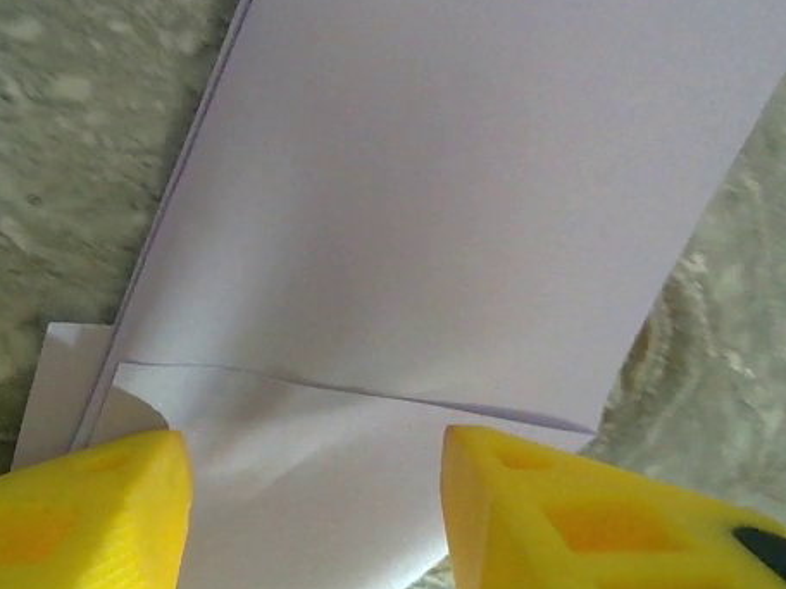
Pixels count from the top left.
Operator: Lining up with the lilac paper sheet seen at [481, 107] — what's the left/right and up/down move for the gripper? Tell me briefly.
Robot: 2.5 centimetres to the right and 4.3 centimetres up, roughly.
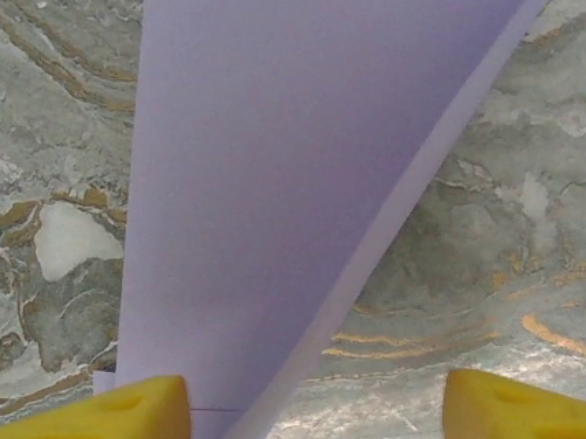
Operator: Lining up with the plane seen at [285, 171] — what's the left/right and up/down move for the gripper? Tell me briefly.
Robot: 0.7 centimetres to the left and 2.7 centimetres up, roughly.
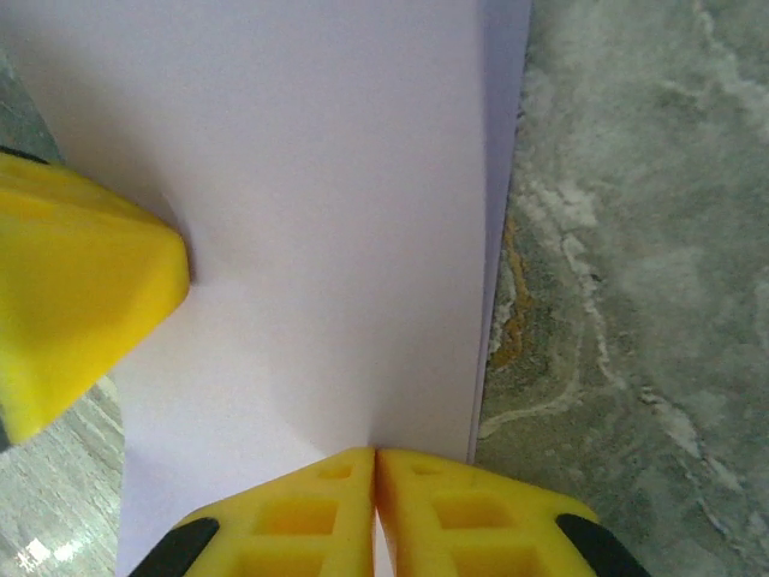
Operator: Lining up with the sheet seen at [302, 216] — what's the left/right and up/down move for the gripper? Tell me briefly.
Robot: 1.5 centimetres to the left and 4.9 centimetres up, roughly.
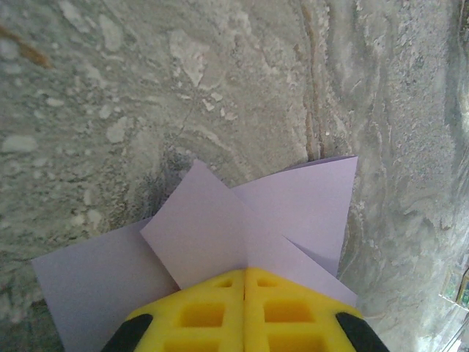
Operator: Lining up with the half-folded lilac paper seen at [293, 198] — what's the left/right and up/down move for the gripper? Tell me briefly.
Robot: 1.7 centimetres to the right and 2.5 centimetres up, roughly.
